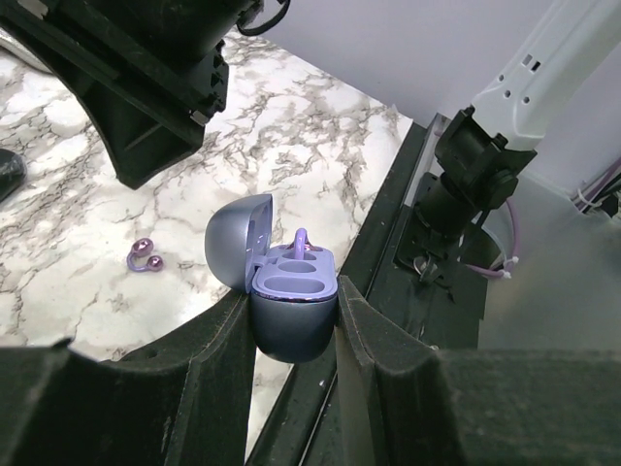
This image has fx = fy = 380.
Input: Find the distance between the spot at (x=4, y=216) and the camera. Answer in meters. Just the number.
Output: 0.302
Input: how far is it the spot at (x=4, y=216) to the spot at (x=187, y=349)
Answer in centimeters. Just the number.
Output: 31.8
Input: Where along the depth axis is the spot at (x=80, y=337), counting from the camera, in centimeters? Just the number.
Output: 26.5
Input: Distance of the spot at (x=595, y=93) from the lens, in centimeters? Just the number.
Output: 57.2
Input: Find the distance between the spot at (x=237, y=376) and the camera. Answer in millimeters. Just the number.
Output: 106
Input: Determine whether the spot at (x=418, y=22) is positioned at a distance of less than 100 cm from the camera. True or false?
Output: True
